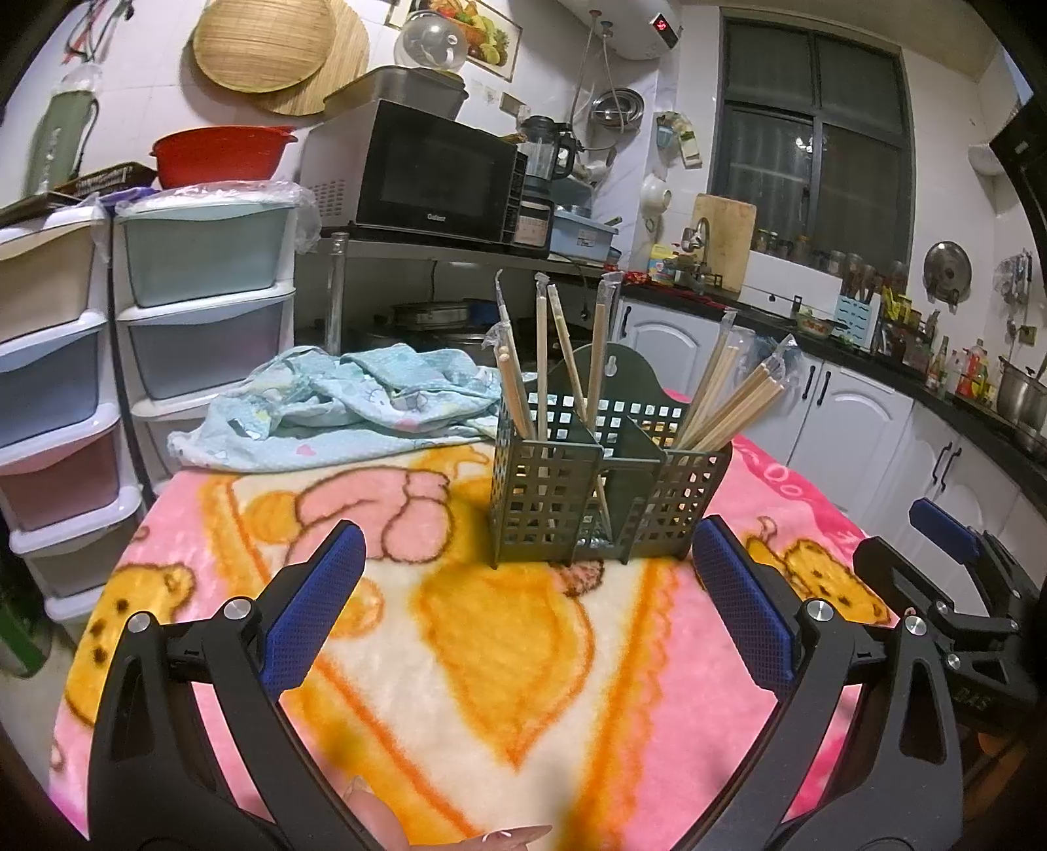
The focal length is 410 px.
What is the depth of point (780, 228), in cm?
159.9
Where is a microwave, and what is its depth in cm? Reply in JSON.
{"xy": [387, 169], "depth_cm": 61.9}
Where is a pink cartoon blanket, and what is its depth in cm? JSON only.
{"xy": [590, 698], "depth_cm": 19.2}
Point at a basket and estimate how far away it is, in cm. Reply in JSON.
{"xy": [547, 515], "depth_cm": 28.3}
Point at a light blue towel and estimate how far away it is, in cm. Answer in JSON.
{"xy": [307, 409], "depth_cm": 38.7}
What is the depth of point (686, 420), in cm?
33.4
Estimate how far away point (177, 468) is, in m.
0.294
